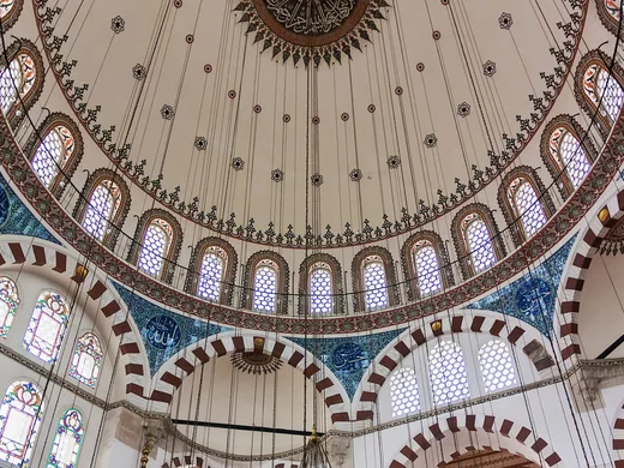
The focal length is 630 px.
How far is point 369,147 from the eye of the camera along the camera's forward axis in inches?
600

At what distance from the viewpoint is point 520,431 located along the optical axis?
10811 millimetres

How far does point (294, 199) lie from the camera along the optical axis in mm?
15538

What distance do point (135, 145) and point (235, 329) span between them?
4.65 m

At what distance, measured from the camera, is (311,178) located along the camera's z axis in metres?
15.5

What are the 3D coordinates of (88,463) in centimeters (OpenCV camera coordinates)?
(-379, 389, 1059)

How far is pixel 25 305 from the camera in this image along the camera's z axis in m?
10.7

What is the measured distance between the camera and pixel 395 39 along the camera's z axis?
46.5ft

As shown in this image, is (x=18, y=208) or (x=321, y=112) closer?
(x=18, y=208)

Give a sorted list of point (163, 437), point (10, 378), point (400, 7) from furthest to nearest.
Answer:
point (400, 7), point (163, 437), point (10, 378)

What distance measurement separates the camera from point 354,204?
1541 cm

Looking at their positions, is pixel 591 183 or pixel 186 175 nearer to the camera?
pixel 591 183

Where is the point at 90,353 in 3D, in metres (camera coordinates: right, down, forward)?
(-4.09, 2.21, 11.58)

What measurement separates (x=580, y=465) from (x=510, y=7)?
28.5 feet

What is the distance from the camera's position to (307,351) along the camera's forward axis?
13.3 metres

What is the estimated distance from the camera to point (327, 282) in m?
14.6

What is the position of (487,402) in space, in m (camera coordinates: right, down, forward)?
(3.19, 3.06, 11.41)

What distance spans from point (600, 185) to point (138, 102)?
31.0 feet

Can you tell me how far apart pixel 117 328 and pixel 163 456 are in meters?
2.57

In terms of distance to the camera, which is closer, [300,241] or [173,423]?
[173,423]

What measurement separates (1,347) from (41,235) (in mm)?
2015

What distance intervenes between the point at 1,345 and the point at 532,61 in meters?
11.2

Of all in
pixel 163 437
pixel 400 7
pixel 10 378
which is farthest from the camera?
pixel 400 7
